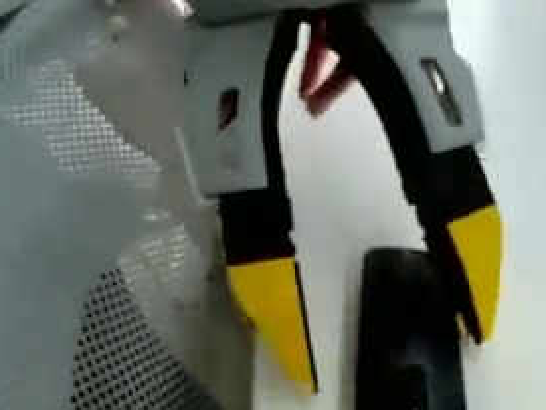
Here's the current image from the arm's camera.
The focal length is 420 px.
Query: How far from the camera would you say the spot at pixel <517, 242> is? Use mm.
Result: It's 168 mm away.
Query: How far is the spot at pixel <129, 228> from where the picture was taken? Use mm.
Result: 210 mm.
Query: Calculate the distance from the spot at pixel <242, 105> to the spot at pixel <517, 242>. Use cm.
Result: Straight line: 13.8 cm.
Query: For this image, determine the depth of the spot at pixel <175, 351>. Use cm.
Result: 18.2 cm from the camera.
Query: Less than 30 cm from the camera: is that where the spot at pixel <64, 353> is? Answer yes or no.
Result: Yes.
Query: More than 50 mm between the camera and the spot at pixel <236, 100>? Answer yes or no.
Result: Yes.
